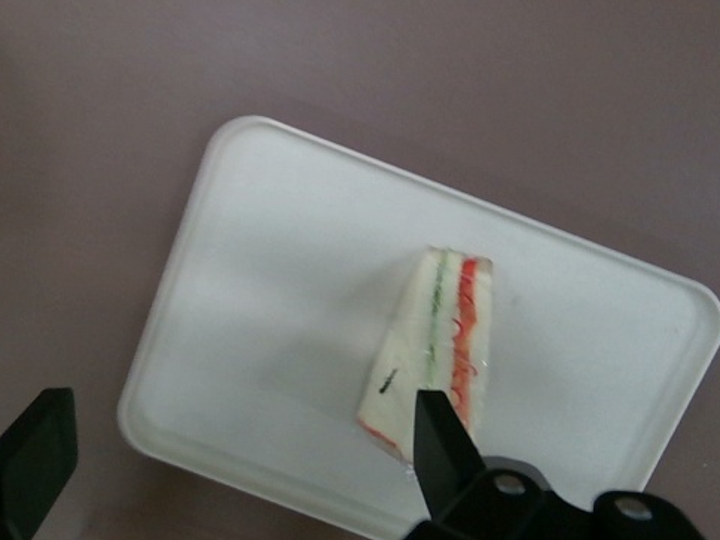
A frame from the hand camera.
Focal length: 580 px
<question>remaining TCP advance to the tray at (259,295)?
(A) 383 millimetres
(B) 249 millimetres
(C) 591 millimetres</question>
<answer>B</answer>
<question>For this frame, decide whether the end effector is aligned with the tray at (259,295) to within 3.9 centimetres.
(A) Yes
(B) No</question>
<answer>B</answer>
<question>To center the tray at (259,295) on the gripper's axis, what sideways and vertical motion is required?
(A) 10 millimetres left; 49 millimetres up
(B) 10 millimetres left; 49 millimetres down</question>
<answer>B</answer>
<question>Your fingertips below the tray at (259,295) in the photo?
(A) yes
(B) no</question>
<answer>A</answer>
